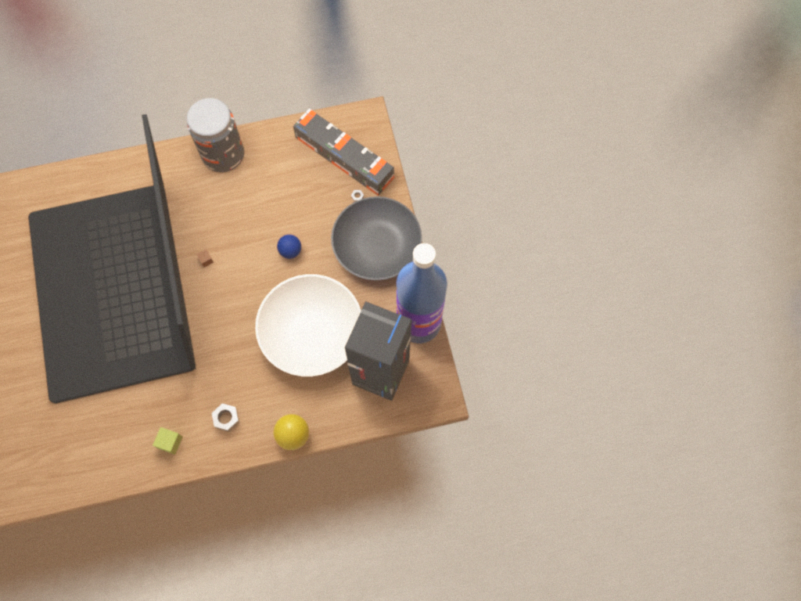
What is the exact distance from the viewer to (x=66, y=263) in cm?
144.6

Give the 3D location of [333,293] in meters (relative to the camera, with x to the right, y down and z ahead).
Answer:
(-0.113, -0.013, 1.411)

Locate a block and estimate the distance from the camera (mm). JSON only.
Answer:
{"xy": [167, 440], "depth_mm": 1323}

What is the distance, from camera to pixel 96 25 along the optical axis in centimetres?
243.3

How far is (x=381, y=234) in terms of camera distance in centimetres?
147.5

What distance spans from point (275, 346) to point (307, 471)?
0.697 m

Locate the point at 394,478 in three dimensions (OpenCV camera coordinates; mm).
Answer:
(-14, 426, 1996)

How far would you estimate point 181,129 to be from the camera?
2.316 metres

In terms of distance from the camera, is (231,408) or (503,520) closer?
(231,408)

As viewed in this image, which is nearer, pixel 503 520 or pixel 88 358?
pixel 88 358

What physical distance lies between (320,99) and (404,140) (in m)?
0.272

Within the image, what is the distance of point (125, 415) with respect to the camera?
4.488ft

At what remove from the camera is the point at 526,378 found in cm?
208.0

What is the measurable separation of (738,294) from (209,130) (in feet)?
4.728

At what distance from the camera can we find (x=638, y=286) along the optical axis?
7.101 feet

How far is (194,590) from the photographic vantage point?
190.9 cm

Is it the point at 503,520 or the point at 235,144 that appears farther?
the point at 503,520

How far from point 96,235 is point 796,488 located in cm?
167.0
